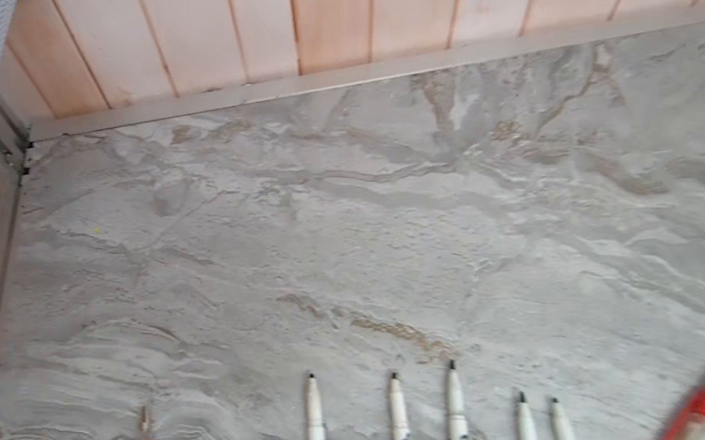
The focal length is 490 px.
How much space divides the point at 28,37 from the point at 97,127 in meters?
0.083

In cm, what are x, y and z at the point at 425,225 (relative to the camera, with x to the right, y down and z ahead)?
(5.0, 0.7, 36.8)

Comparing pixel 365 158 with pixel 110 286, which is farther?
pixel 365 158

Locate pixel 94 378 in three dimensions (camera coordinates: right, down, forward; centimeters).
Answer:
(-17.9, 10.2, 30.4)

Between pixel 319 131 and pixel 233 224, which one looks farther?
pixel 319 131

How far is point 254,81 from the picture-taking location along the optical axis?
479mm

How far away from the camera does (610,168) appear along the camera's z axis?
15.49 inches

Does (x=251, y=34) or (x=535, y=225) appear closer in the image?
(x=535, y=225)

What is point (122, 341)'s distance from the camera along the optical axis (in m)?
0.319

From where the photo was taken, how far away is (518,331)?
1.069 feet

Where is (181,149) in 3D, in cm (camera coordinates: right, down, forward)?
(-14.8, -5.5, 41.2)

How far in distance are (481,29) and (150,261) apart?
0.351 metres

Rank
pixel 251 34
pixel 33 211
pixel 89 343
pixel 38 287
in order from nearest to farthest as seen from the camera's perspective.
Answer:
pixel 89 343
pixel 38 287
pixel 33 211
pixel 251 34

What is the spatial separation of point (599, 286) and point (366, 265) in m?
0.151

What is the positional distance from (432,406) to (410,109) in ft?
0.754

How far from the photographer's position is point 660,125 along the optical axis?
1.356 ft

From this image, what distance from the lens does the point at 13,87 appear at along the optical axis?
42.9 centimetres

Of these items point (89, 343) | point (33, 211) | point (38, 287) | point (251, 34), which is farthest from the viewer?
point (251, 34)

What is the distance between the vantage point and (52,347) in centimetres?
31.7

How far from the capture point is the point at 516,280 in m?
0.345

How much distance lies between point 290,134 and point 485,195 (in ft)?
0.529

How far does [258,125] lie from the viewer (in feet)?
1.390

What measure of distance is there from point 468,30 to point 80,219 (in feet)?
1.226
